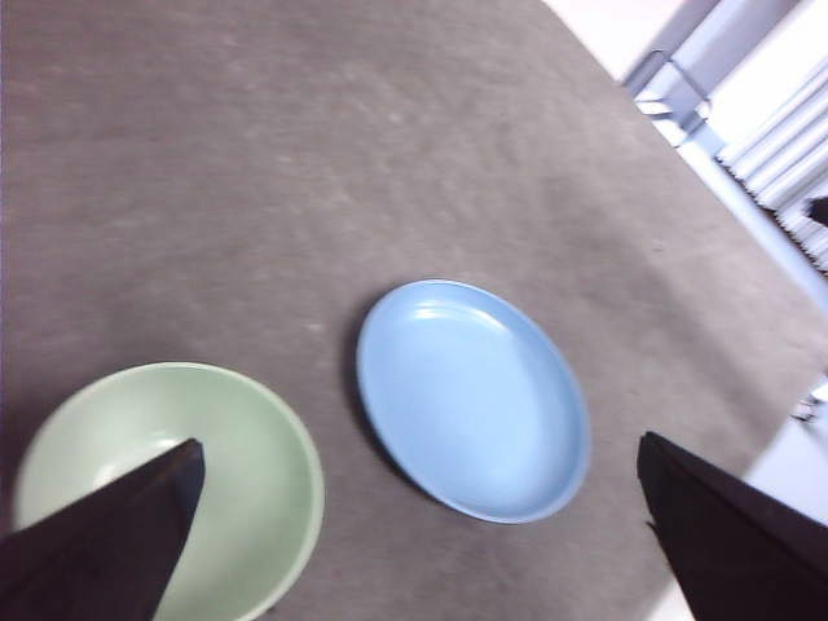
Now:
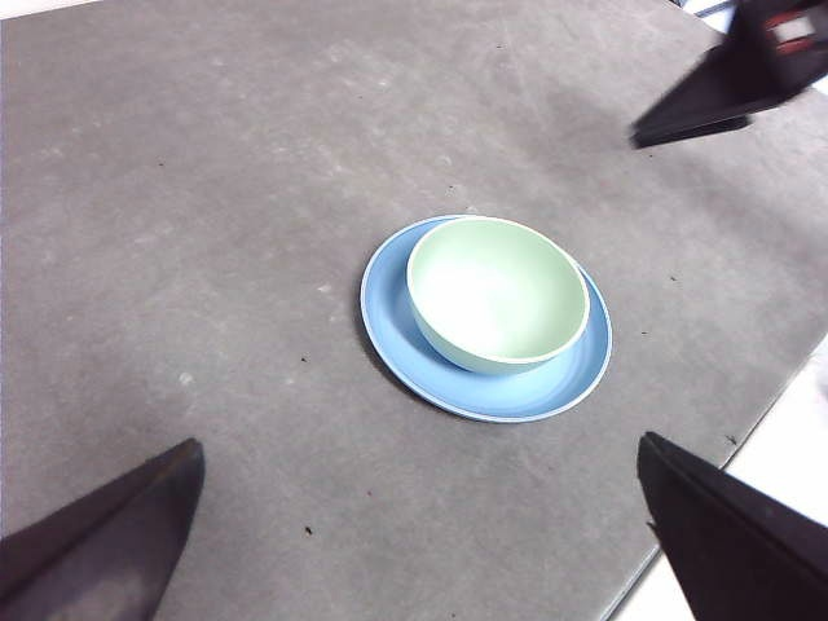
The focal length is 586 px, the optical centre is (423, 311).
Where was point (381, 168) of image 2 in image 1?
[384, 208]
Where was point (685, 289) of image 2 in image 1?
[642, 403]
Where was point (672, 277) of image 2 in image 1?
[632, 391]
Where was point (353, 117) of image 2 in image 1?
[363, 145]
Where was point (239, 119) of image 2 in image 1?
[246, 113]
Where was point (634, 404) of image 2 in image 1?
[593, 514]
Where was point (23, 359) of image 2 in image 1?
out of view
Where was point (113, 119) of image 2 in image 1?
[104, 70]
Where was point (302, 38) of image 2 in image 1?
[321, 44]
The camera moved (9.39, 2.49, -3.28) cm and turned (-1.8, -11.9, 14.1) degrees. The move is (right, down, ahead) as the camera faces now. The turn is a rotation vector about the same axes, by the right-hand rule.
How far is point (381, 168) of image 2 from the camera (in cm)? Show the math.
In image 1: (384, 208)
Lens distortion: small
Without the rotation = (384, 208) rotated by (1.8, 11.9, -14.1) degrees = (479, 186)
Shift in x = 479 − 381 = 98 px
Pixels from centre = 479 − 423 = 56 px
Depth = (focal length × move right − pixels from centre × move ahead) ÷ shift = (586 × 9.39 − 56 × (-3.28)) ÷ 98 = (5502.54 − (-183.68)) ÷ 98 = 5686.22 ÷ 98 = 58.0 cm
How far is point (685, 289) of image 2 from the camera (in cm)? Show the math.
In image 1: (642, 403)
Lens distortion: small
Without the rotation = (642, 403) rotated by (1.8, 11.9, -14.1) degrees = (809, 315)
Shift in x = 809 − 685 = 124 px
Pixels from centre = 809 − 423 = 386 px
Depth = (focal length × move right − pixels from centre × move ahead) ÷ shift = (586 × 9.39 − 386 × (-3.28)) ÷ 124 = (5502.54 − (-1266.08)) ÷ 124 = 6768.62 ÷ 124 = 54.6 cm
